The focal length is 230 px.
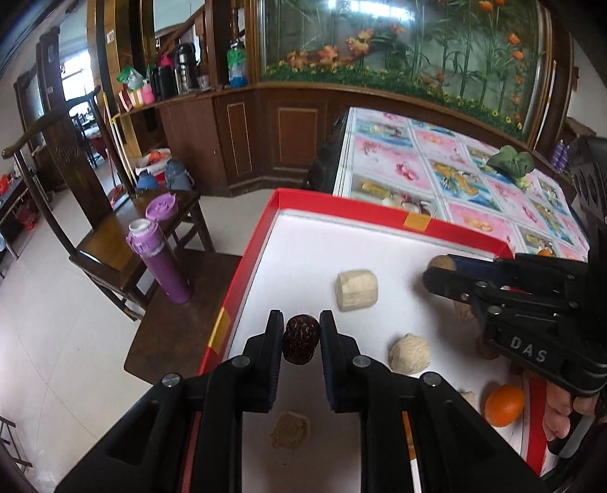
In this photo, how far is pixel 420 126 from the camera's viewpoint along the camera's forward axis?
1.527 feet

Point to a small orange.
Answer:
(503, 404)

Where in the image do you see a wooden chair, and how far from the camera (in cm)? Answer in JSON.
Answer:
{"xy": [121, 244], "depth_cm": 56.9}

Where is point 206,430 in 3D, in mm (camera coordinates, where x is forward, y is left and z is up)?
(45, 25, -46)

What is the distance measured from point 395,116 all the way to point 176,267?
24.91 inches

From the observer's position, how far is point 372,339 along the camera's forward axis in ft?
0.475

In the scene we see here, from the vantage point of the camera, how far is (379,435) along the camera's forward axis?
1.78 inches

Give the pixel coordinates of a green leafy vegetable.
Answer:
[510,162]

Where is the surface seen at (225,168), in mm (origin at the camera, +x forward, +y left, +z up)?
(1339, 475, 550)

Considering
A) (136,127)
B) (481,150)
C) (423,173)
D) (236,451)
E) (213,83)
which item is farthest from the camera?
(136,127)

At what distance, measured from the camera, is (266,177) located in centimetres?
148.6

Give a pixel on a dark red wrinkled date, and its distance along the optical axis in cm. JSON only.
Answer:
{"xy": [301, 339], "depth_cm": 10.5}

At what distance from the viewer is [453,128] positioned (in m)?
0.959

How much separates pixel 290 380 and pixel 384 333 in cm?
7.1

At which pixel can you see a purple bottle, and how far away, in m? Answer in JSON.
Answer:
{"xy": [159, 261], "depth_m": 0.371}

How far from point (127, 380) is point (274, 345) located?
1.084m

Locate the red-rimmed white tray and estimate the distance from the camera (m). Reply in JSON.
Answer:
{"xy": [383, 214], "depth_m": 0.201}

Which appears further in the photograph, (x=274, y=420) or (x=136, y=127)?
(x=136, y=127)

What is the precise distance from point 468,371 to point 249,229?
1.253 metres

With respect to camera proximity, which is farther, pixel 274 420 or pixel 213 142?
pixel 213 142

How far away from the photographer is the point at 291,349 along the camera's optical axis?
106 mm

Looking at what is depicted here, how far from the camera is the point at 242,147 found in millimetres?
1304

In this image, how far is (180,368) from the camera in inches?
14.71
